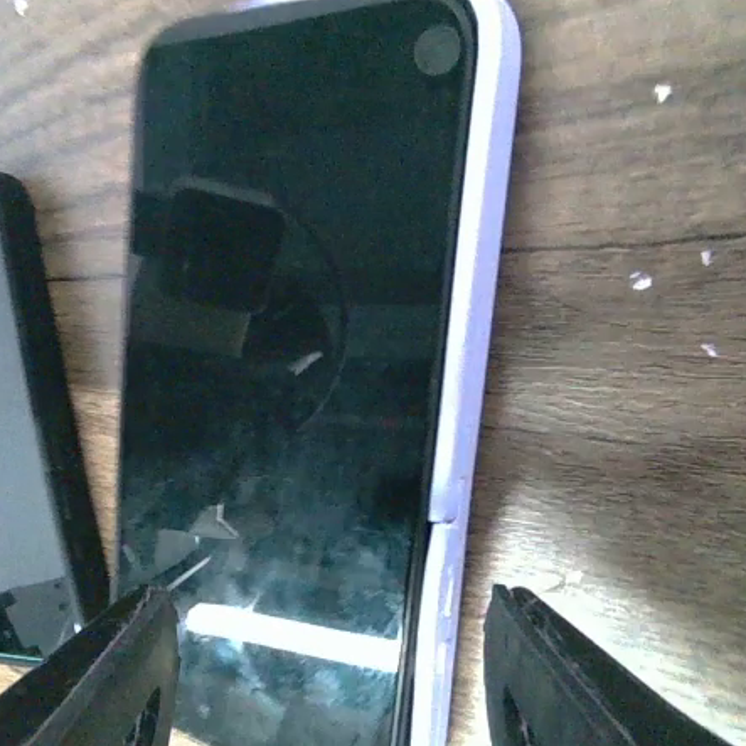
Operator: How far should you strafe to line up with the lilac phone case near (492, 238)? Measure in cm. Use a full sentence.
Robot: The arm's lateral step to align the jaws with the lilac phone case near (492, 238) is 2.5cm to the right.
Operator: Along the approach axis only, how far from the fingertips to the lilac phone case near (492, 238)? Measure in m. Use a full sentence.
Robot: Along where the gripper points, the separation between its tips and the lilac phone case near (492, 238) is 0.031m.
